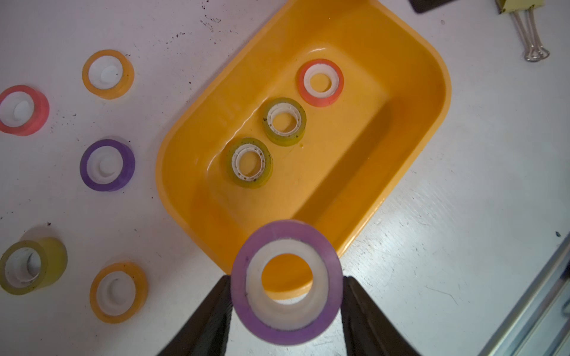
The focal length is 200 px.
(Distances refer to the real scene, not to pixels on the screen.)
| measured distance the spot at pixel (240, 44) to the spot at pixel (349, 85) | 140 mm |
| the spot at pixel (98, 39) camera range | 244 mm |
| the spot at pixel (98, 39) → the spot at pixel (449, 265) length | 475 mm |
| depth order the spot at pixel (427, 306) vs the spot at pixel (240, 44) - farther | the spot at pixel (240, 44) |
